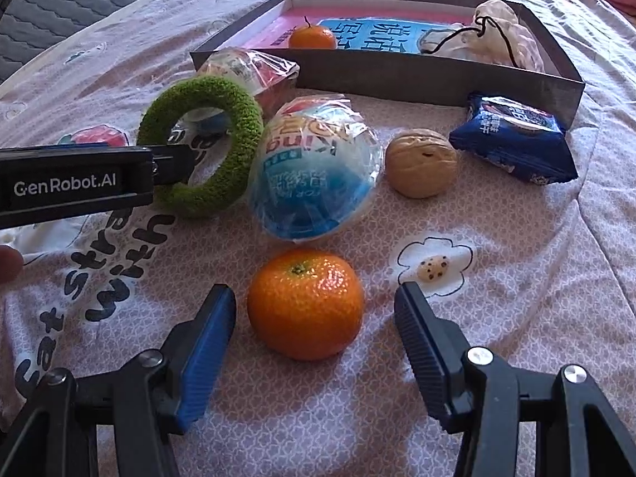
<question>The walnut never gets reached by a sideways scan starting at the image centre if the scan goes which way, left or right?</question>
<answer>Left.</answer>
<question>Suppose two grippers wait at opposite side edges of the image. Which one, left or right, has the longer reach to the walnut?</question>
<answer>Left.</answer>
<question>Would the snack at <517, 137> have to move rightward in the image to sit directly above or below the orange at <307, 296>?</question>
<answer>No.</answer>
<question>Would a person facing the camera need to reach to their left to get the snack?</question>
<answer>Yes.</answer>
